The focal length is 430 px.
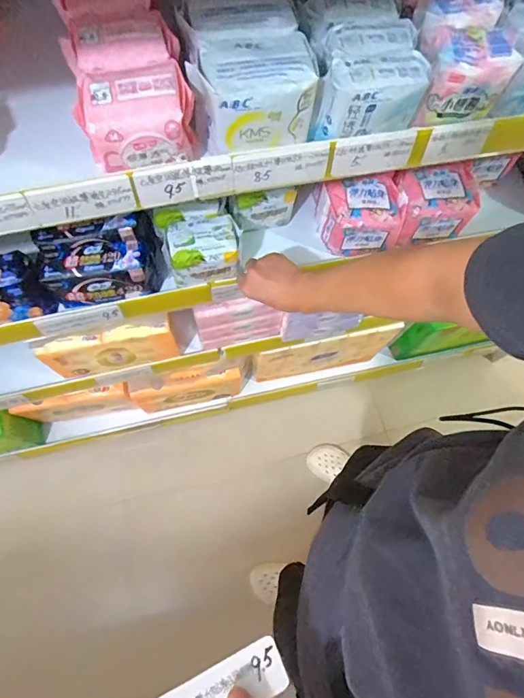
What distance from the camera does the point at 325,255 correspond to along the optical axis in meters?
0.70

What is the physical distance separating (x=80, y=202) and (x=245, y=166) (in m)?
0.16

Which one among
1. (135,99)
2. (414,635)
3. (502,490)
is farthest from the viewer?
(135,99)

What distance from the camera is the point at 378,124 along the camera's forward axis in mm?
422

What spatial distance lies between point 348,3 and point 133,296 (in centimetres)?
42.7

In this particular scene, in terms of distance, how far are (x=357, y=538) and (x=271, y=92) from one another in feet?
1.24

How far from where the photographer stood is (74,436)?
4.007ft

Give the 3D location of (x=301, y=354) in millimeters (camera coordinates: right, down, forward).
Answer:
(97, 12, 1051)

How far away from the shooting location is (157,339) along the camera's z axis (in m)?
0.82

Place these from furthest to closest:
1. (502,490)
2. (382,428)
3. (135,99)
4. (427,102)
(382,428), (427,102), (135,99), (502,490)

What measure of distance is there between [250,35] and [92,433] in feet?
3.61

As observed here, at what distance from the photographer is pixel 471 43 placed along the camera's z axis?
399 millimetres

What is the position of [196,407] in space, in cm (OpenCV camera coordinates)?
(-18.5, 16.5, 121.4)

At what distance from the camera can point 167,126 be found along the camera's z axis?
14.46 inches

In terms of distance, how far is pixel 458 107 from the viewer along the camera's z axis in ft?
1.45

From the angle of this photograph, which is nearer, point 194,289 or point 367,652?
point 367,652

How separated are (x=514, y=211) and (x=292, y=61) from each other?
55.3 centimetres

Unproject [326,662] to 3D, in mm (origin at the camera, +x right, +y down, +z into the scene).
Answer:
(54, 265, 366)

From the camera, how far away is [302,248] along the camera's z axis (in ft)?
2.30

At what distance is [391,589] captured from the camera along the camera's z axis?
11.19 inches

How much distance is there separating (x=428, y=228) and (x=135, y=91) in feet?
1.57

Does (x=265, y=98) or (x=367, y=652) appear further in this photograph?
(x=265, y=98)

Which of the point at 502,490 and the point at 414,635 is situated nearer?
the point at 502,490
